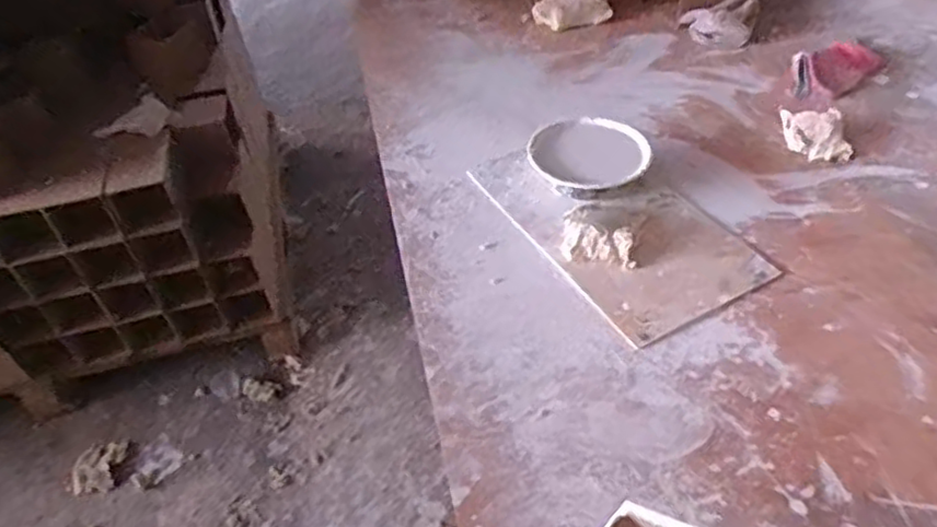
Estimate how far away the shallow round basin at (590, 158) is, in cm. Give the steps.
Edge pixels: (527, 158), (653, 158)
Actual size ~ 18.7 cm
Size in the image = 653 - 527 = 126 px
Focal length ~ 720 px
Depth = focal length * actual size / size in the image = 720 * 18.7 / 126 = 106.9 cm
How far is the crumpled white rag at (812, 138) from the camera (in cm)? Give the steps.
Edge pixels: (786, 144), (851, 144)
Actual size ~ 9.9 cm
Size in the image = 851 - 786 = 65 px
Depth = focal length * actual size / size in the image = 720 * 9.9 / 65 = 109.7 cm
